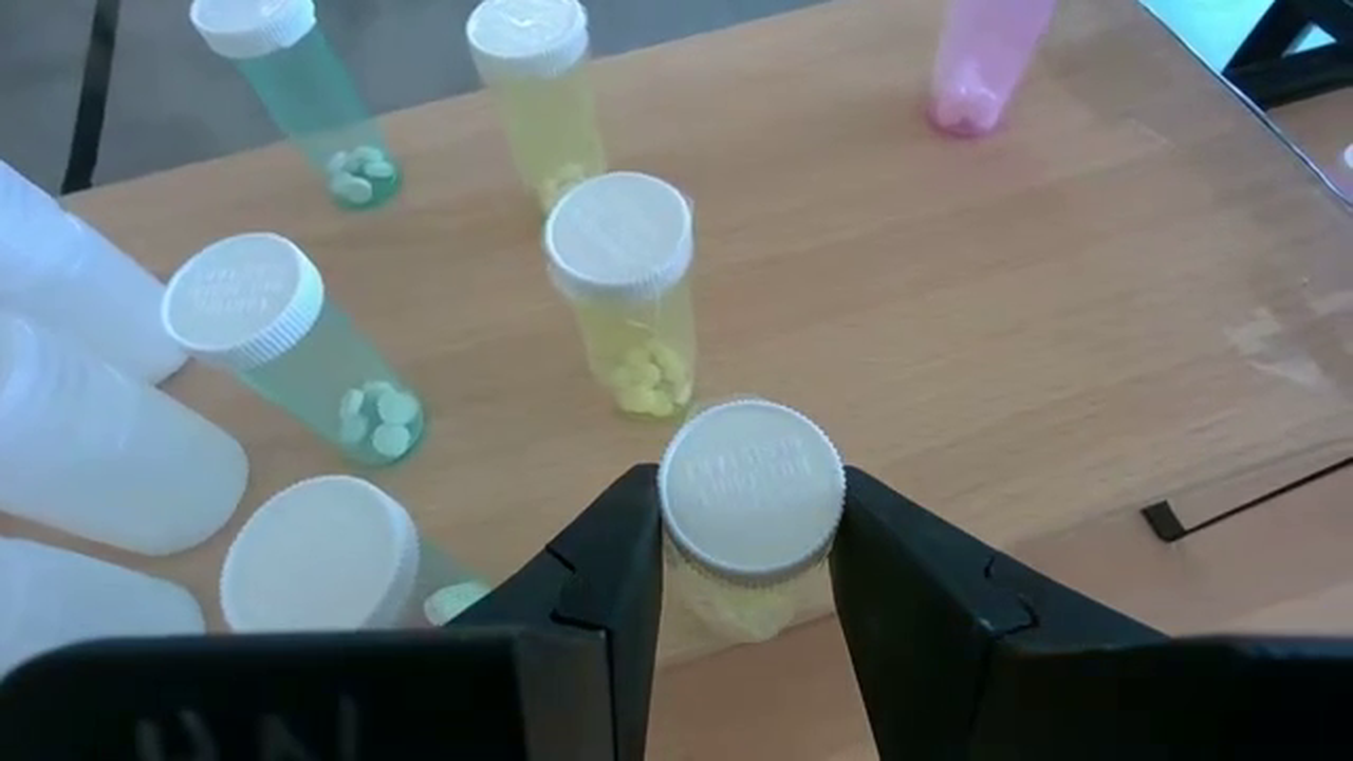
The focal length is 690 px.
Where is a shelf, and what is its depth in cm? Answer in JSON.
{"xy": [1100, 277], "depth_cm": 18.5}
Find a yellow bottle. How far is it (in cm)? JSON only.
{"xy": [751, 518], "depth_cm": 9.4}
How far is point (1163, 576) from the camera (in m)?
0.286
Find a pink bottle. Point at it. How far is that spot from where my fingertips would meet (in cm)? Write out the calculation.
Where the fingertips would meet: pixel (746, 506), depth ≈ 11.0 cm
Pink bottle: pixel (984, 53), depth ≈ 18.9 cm
Forward = object depth - fingertip depth = 18.9 - 11.0 = 7.9 cm
Right of the fingertips ≈ 7.4 cm
Down from the fingertips ≈ -11.2 cm
Distance = √(forward² + right² + down²) = √(7.9² + 7.4² + (-11.2)²) = 15.6 cm
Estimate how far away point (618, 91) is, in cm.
23.0
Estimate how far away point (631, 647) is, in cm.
7.7
